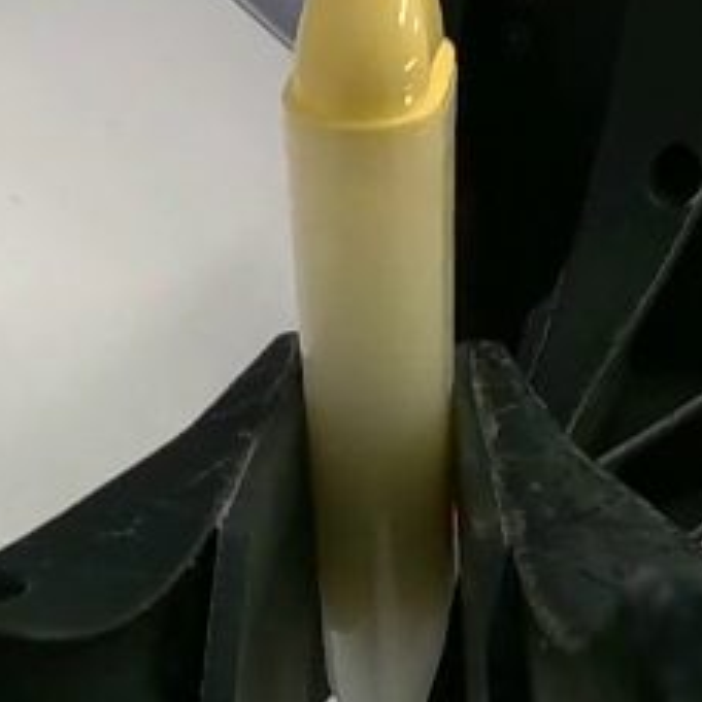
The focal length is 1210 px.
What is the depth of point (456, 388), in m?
0.125
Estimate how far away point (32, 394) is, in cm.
44.4
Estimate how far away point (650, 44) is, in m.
0.170
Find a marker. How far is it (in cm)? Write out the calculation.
Position in the image: (369, 100)
Opposite edges: (295, 252), (453, 252)
Size in the image = 453 − 295 = 158 px
True size ≈ 1.5 cm
Distance from the camera = focal length × true size ÷ size in the image = 1210 × 1.5 ÷ 158 = 11.5 cm
